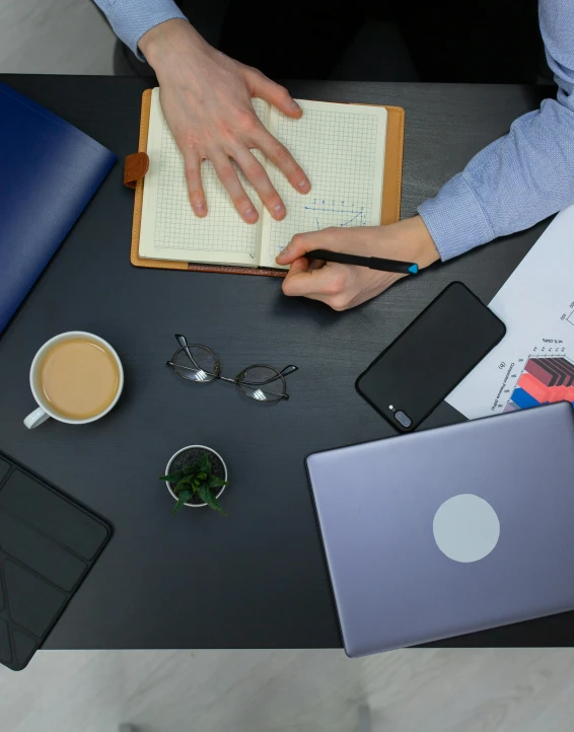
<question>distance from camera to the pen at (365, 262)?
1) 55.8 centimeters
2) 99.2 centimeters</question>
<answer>2</answer>
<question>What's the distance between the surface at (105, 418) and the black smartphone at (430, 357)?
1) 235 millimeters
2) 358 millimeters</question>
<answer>2</answer>
